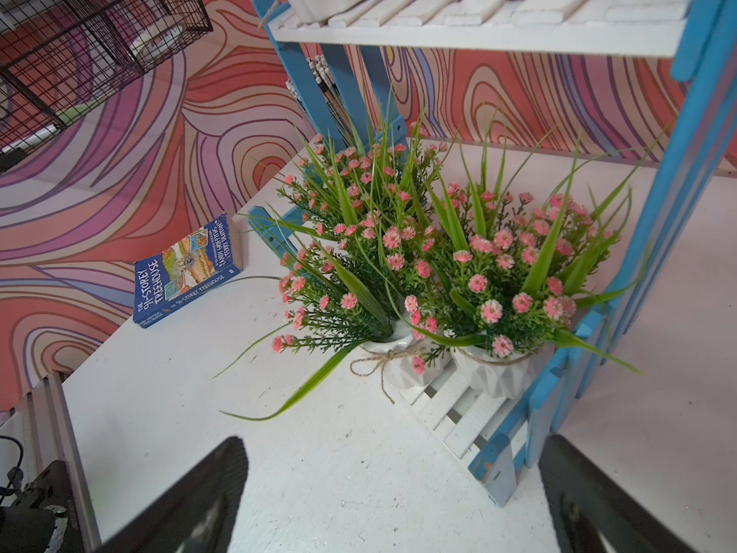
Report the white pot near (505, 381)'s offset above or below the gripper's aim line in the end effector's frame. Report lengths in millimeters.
93 down
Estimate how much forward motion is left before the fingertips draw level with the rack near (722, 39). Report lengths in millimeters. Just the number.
32
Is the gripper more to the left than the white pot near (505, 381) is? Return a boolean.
true
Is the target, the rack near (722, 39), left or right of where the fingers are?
right
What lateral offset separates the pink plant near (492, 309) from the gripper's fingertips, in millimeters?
49 right
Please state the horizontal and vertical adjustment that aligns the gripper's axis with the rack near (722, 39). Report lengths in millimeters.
81 right and 103 up
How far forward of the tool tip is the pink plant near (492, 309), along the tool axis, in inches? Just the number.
3.0
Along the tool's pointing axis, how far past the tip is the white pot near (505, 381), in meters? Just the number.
0.124
